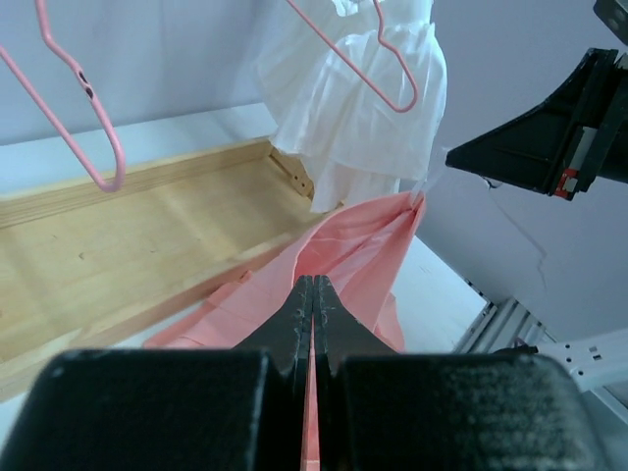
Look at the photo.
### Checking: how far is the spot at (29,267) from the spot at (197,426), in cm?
57.1 centimetres

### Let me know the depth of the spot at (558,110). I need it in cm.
26.7 centimetres

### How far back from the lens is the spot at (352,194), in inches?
21.3 inches

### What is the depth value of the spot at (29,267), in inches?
18.9 inches

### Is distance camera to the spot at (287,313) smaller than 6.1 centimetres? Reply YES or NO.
NO

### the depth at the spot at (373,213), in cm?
31.3 centimetres

